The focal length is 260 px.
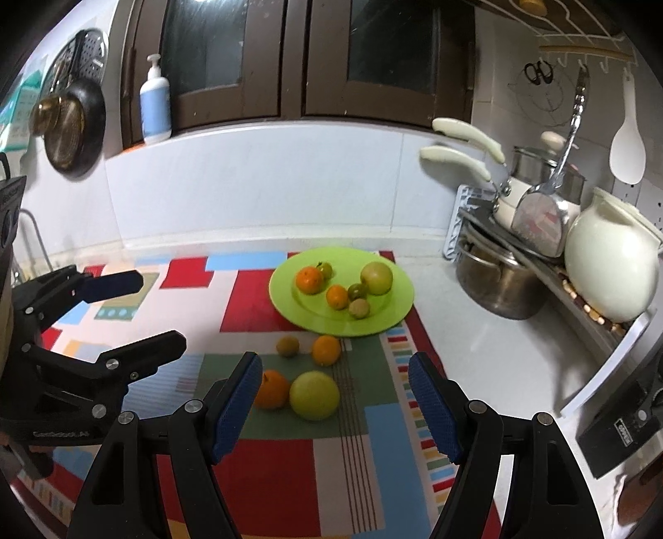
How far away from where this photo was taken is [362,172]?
1.381 ft

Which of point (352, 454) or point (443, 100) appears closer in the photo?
point (352, 454)

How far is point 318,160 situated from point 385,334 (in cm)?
30.3

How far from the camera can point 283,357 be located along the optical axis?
29.6cm

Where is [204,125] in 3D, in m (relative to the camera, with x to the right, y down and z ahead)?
(-0.257, -0.314, 0.380)

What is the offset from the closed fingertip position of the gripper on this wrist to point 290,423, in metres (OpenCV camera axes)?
(-0.046, 0.102, 0.098)

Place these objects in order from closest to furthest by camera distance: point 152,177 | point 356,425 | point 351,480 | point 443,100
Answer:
point 351,480
point 356,425
point 152,177
point 443,100

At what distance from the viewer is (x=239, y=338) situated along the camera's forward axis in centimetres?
31.5

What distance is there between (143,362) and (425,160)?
0.493 metres

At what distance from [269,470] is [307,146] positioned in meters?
0.449

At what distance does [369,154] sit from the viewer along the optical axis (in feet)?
1.320

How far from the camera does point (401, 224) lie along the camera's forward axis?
0.491 m

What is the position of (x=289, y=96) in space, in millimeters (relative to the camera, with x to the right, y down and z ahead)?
(-86, -351, 376)

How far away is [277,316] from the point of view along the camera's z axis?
352 millimetres

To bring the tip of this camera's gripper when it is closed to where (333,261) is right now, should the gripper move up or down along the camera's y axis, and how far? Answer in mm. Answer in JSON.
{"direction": "up", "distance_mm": 80}

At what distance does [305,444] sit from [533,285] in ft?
1.281

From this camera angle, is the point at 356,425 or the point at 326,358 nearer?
the point at 356,425

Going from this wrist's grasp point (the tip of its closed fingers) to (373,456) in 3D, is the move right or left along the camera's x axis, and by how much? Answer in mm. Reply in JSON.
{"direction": "right", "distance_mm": 36}

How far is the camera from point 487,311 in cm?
38.2

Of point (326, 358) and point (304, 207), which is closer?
point (326, 358)

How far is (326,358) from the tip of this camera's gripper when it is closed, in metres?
0.153

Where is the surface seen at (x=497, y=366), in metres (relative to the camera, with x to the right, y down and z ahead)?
(0.224, 0.113, 0.288)

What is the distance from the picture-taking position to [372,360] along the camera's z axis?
0.978 ft

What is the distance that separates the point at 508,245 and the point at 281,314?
34.2 centimetres

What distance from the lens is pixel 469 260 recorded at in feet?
1.302

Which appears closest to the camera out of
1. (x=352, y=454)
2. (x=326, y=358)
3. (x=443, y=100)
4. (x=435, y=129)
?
(x=352, y=454)

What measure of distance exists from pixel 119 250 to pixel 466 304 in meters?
0.724
